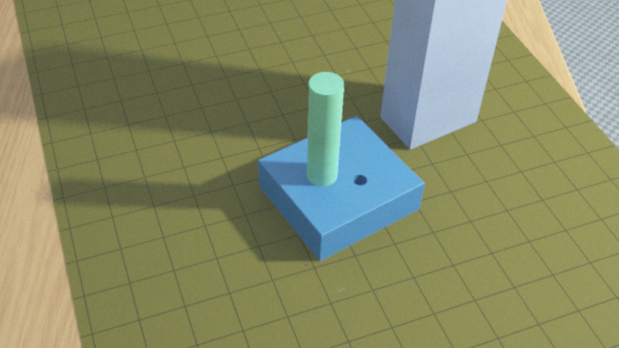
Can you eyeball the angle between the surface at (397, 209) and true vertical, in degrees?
0
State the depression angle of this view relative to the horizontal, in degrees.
48
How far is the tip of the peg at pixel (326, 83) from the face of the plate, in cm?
6.6
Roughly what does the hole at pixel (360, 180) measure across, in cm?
0.8
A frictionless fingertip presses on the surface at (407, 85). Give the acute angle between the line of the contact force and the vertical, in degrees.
90
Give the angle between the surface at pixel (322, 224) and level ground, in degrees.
0
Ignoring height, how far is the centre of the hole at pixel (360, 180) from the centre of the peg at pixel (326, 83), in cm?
2.1
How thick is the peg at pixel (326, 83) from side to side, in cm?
1.7
